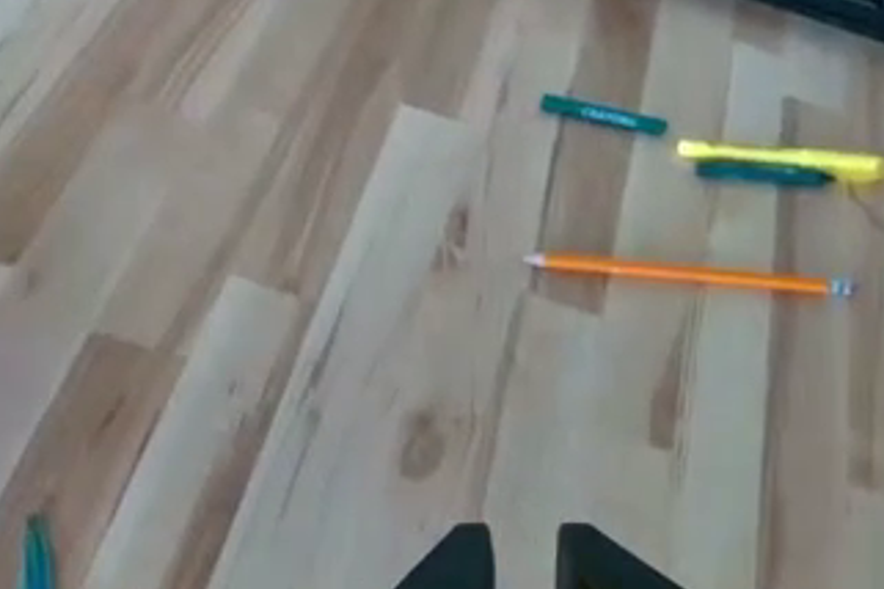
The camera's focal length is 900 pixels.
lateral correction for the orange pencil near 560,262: right
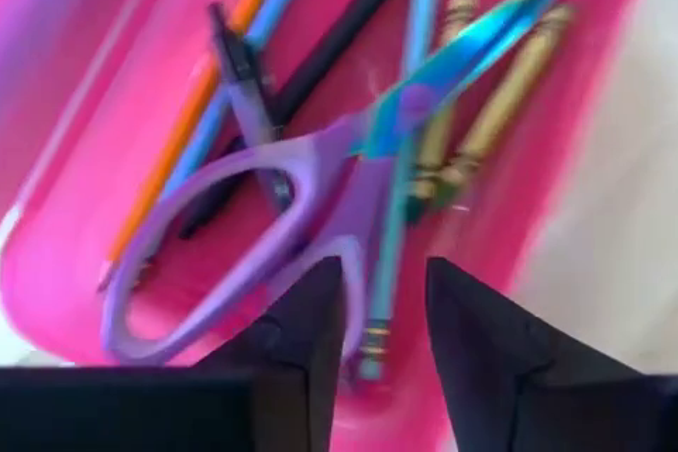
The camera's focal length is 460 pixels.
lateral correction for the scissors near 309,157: left
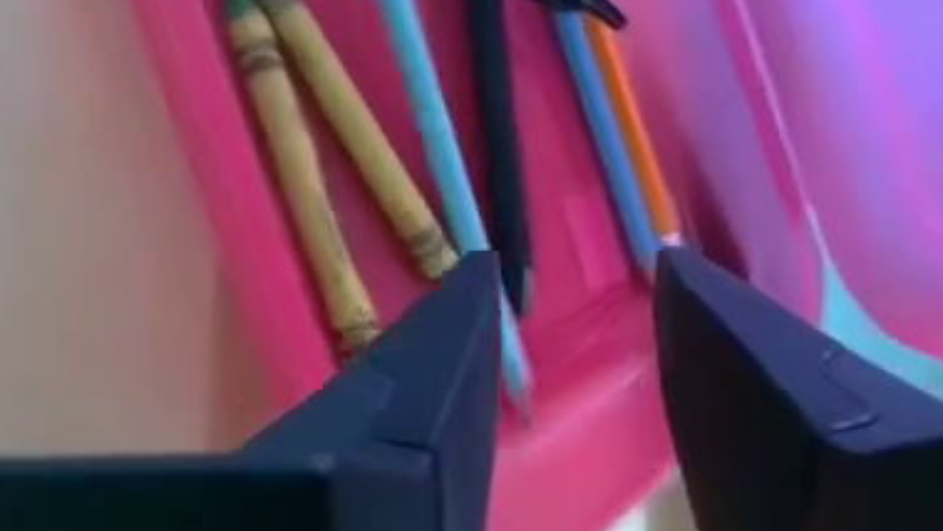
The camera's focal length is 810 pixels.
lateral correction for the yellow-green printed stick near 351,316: left
